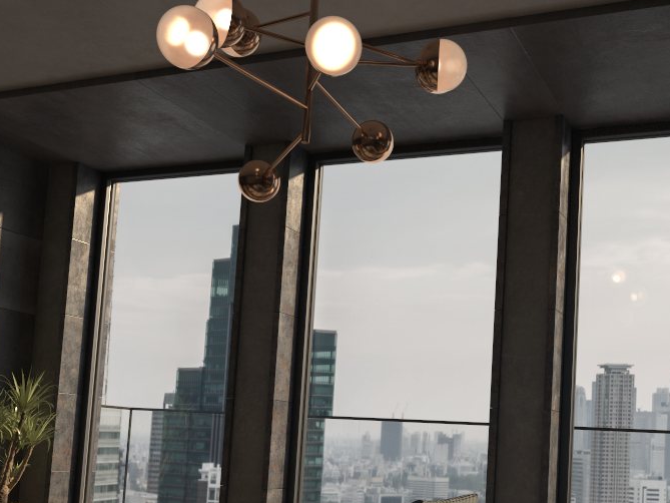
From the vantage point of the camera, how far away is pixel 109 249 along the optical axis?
7.30 m

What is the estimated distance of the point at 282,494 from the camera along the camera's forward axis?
6.00 m

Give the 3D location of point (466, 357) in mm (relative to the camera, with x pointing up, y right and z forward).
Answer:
(-686, 856, 5708)

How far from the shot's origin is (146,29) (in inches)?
195

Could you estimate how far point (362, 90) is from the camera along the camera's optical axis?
17.6ft

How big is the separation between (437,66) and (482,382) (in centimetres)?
278

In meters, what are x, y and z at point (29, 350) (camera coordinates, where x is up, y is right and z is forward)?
(-0.78, -2.38, 7.07)

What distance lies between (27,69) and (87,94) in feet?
1.19

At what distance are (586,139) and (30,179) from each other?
4.26 m

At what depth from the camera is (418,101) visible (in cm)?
547

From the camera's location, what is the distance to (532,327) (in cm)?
527

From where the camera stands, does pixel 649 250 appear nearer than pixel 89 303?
Yes

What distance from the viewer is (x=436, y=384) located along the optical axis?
18.9 feet

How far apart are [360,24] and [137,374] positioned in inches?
137

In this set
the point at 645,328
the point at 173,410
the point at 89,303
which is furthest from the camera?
the point at 89,303

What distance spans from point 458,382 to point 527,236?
105cm

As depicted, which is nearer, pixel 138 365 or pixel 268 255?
pixel 268 255

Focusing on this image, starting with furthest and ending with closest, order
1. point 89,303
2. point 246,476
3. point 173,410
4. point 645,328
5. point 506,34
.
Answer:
1. point 89,303
2. point 173,410
3. point 246,476
4. point 645,328
5. point 506,34

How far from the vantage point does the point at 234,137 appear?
6381 millimetres

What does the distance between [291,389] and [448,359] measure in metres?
1.16

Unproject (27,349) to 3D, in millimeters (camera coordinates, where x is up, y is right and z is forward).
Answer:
(-771, -2389, 7059)

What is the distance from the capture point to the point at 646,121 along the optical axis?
5459 millimetres

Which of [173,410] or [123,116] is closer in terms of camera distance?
[123,116]
